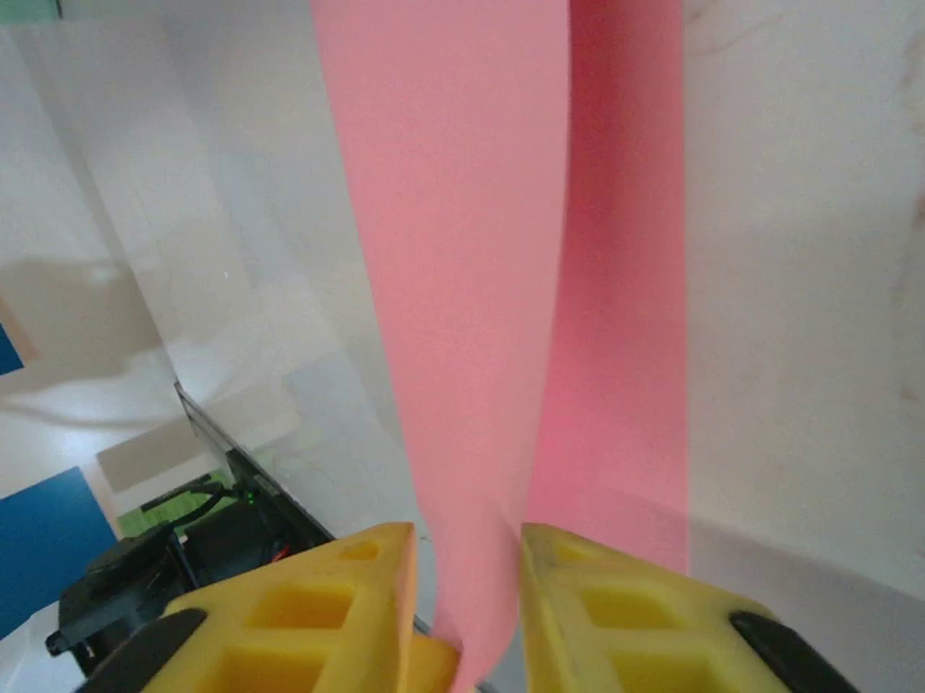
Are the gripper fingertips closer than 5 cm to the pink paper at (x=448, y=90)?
Nope

